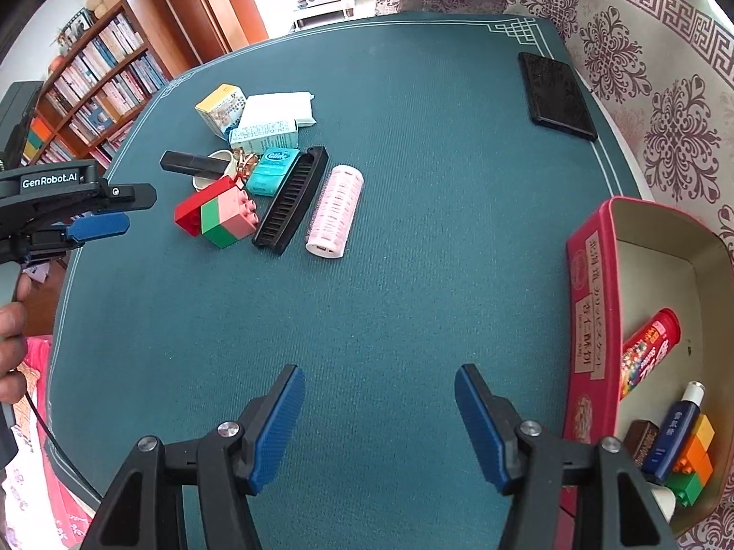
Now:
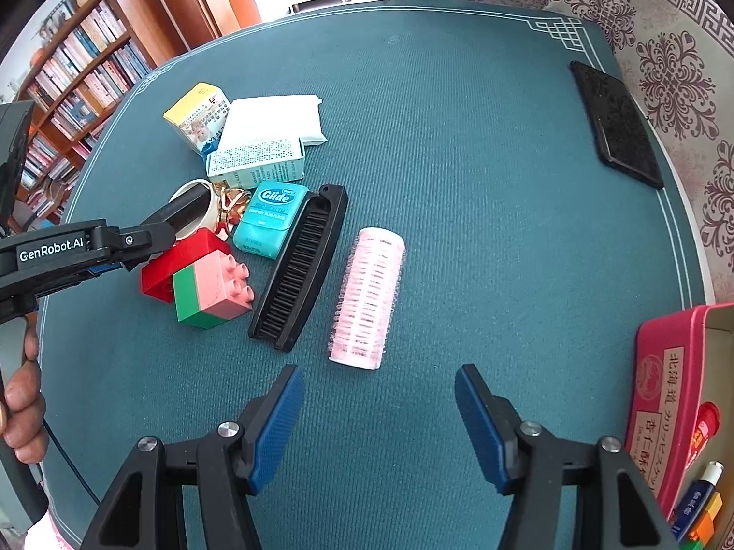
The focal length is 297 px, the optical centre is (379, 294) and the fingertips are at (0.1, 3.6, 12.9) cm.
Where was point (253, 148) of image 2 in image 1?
[262, 126]
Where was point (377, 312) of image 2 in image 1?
[340, 214]
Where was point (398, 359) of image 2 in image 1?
[357, 253]
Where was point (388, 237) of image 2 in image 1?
[350, 170]
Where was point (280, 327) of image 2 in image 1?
[274, 233]
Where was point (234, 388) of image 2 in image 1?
[238, 287]
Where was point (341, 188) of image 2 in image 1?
[322, 147]
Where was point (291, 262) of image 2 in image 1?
[285, 194]
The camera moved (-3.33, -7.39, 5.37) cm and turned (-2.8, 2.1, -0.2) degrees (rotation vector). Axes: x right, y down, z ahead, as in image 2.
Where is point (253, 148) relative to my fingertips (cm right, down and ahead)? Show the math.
In image 1: (262, 126)
Lens distortion: too large to triangulate
Depth ≈ 16.6 cm
Right of the camera ≈ -8.3 cm
Down from the camera ≈ -9.6 cm
Offset = (right, down, depth) − fingertips = (-8.3, -9.6, 16.6) − (0.1, 3.6, 12.9) = (-8.4, -13.2, 3.7) cm
Between the fingers? no
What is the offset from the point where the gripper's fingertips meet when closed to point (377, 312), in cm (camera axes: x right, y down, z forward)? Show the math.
In image 1: (340, 214)
Lens distortion: small
With the camera's turn undone = (340, 214) rotated by (2.8, -2.1, 0.2) degrees = (329, 198)
Parallax in y = 198 − 312 = -114 px
Pixels from centre = 198 − 294 = -96 px
Depth = (focal length × move down − pixels from centre × move ahead) / parallax = (297 × (-7.39) − (-96) × 5.37) / (-114) = (-2194.83 − (-515.52)) / (-114) = -1679.31 / (-114) = 14.7 cm
Right of the camera = (x − centre x) × depth / focal length = (377 − 379) × 14.7 / 297 = -0.1 cm
Down from the camera = (y − centre y) × depth / focal length = (312 − 294) × 14.7 / 297 = 0.9 cm
Offset = (right, down, depth) − fingertips = (-0.1, 0.9, 14.7) − (0.1, 3.6, 12.9) = (-0.2, -2.7, 1.8) cm
Between the fingers? no
